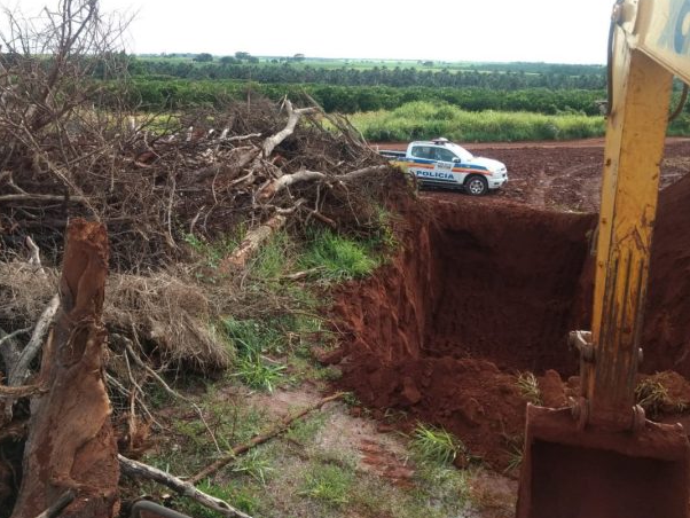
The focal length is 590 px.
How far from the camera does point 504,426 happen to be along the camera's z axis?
16.1ft

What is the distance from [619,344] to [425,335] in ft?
27.7

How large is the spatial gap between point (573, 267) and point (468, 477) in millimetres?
8577

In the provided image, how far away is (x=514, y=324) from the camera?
38.8 ft

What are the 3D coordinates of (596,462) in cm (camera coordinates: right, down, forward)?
(152, 122, 355)

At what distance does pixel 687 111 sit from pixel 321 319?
30.0 m

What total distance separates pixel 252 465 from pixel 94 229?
2.26m

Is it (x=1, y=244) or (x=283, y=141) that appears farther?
(x=283, y=141)

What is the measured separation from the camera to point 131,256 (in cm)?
630

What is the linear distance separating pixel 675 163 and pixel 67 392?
2006cm

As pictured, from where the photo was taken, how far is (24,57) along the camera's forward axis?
6036 mm

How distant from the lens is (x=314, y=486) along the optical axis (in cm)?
435

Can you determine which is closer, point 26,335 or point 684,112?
point 26,335

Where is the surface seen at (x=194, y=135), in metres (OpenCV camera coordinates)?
(-2.41, -1.98, 9.34)

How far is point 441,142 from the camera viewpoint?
16.3 meters

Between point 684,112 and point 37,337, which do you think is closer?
point 37,337

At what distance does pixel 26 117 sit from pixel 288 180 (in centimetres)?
394

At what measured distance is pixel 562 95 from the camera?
43.9m

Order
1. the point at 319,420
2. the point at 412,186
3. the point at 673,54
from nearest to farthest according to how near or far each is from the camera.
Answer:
1. the point at 673,54
2. the point at 319,420
3. the point at 412,186

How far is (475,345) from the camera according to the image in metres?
11.3

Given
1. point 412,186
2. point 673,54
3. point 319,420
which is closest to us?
point 673,54

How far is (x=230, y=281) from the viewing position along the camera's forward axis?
21.5 feet

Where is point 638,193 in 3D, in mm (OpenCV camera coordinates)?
(1492, -335, 2941)
